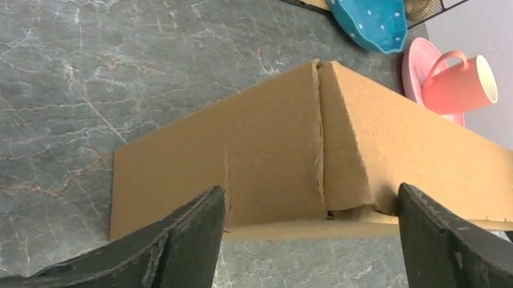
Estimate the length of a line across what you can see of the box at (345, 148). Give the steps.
Actual size ≈ 27.0 cm
Edges: (116, 153), (499, 145)
Apparent size = √((499 - 116)² + (153 - 145)²) = 383 px
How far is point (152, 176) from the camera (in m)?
0.221
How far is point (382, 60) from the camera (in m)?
0.606
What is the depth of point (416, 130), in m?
0.188
